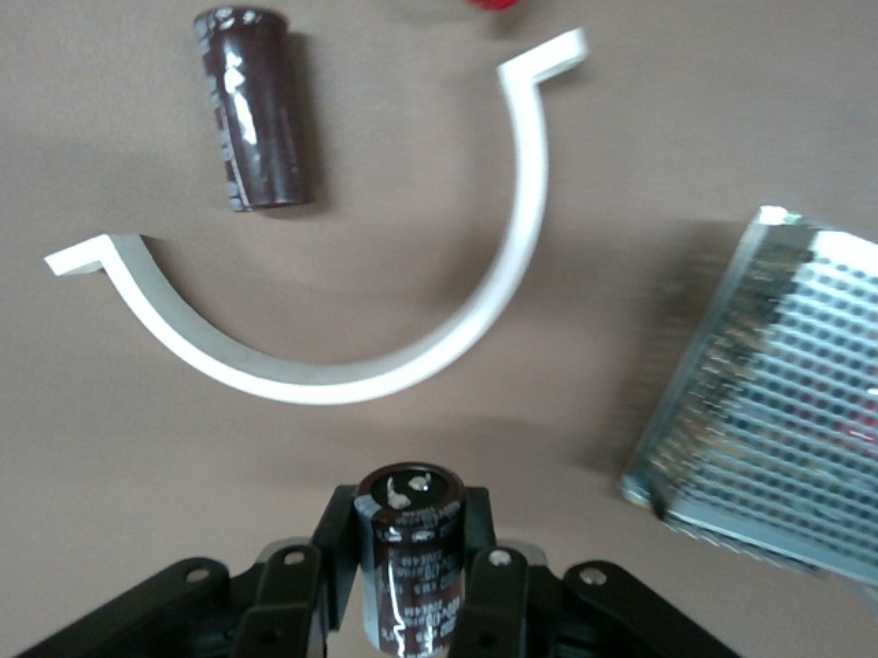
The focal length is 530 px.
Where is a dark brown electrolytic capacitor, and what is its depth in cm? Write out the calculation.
Position in the image: (242, 40)
Endpoints: (216, 113), (300, 99)
Apparent span = sqrt((300 - 216)^2 + (113 - 99)^2) = 85 px
Real span: about 2.8 cm
Distance from the camera = focal length * real span / apparent span = 530 * 2.8 / 85 = 17.5 cm
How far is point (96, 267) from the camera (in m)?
0.20
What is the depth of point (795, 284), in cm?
16.8
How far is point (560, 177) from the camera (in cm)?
19.8
